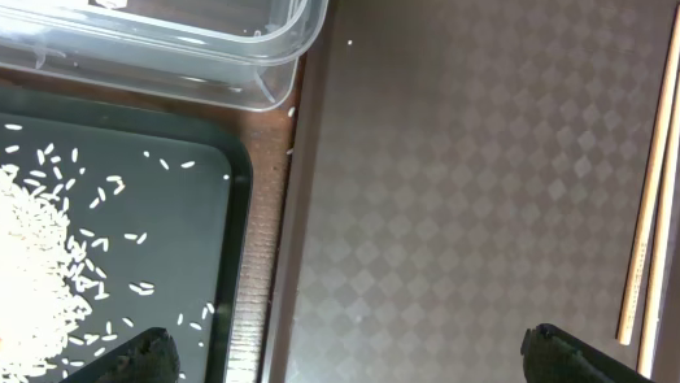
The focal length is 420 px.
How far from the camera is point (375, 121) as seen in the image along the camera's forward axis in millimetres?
248

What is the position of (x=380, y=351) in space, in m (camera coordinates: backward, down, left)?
(-0.256, 0.098, -0.025)

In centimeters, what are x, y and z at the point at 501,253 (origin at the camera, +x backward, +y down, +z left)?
(-27.2, 4.1, -10.6)

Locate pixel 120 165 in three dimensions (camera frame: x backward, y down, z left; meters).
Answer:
(-0.218, -0.013, 0.113)

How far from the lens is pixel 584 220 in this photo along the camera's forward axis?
0.937 ft

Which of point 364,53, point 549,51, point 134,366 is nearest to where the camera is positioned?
point 134,366

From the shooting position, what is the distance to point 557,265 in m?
0.282

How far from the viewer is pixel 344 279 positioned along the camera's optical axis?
249mm

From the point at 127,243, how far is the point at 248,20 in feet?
0.442

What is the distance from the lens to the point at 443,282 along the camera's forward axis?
0.263 meters

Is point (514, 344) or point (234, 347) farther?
point (514, 344)

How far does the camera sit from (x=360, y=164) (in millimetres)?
247

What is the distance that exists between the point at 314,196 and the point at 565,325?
19.8cm

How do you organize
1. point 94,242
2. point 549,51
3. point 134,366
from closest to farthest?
1. point 134,366
2. point 94,242
3. point 549,51

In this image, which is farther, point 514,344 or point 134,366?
point 514,344

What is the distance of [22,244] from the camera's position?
0.209 m

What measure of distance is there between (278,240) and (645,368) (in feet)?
0.934

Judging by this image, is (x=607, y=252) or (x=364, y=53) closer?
(x=364, y=53)

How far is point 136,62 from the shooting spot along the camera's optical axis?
21.1 centimetres

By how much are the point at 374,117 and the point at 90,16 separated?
146 millimetres

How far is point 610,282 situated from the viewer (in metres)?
0.293

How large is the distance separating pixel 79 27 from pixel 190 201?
9.3 cm
